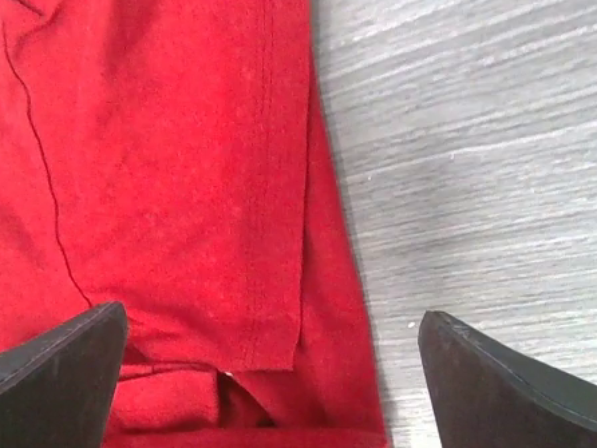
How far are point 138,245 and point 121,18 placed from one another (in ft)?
0.345

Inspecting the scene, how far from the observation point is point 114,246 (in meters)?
0.257

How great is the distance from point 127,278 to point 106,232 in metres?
0.026

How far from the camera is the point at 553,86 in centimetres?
19.9

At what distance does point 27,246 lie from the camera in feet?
0.903

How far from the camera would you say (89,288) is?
10.39 inches

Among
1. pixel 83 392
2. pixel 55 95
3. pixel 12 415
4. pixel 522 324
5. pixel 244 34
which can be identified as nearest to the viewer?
pixel 12 415

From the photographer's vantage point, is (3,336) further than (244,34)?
Yes

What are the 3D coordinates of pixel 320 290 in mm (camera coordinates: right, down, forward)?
(9, 29, 224)

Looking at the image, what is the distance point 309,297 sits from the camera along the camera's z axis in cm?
22.5

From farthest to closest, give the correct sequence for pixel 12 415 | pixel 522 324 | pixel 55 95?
pixel 55 95
pixel 522 324
pixel 12 415

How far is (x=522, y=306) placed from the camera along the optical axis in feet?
0.676

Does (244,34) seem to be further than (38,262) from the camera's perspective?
No

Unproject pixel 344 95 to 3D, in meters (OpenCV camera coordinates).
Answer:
(0.019, -0.054, 0.226)

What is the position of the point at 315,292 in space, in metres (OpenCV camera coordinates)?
(0.007, 0.029, 0.224)

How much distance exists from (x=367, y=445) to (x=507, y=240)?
0.320 ft

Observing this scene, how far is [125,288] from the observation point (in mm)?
256

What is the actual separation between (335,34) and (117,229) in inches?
5.38

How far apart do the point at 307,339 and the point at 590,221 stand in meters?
0.119

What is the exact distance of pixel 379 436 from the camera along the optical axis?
209 millimetres

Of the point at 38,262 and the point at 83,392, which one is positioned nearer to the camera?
the point at 83,392

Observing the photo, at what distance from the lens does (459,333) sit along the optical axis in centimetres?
12.0
